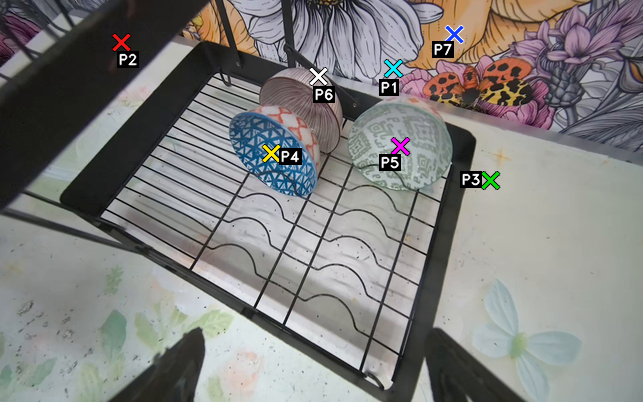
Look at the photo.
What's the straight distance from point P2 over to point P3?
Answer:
Roughly 40.5 cm
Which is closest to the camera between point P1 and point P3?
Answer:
Point P3
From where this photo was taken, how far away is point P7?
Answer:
Roughly 31.0 cm
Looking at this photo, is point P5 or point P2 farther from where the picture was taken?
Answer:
Point P5
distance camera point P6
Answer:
Roughly 25.1 cm
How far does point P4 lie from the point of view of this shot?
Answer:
Roughly 31.1 cm
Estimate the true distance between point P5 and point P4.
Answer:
Roughly 17.7 cm
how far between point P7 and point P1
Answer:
Roughly 9.1 cm
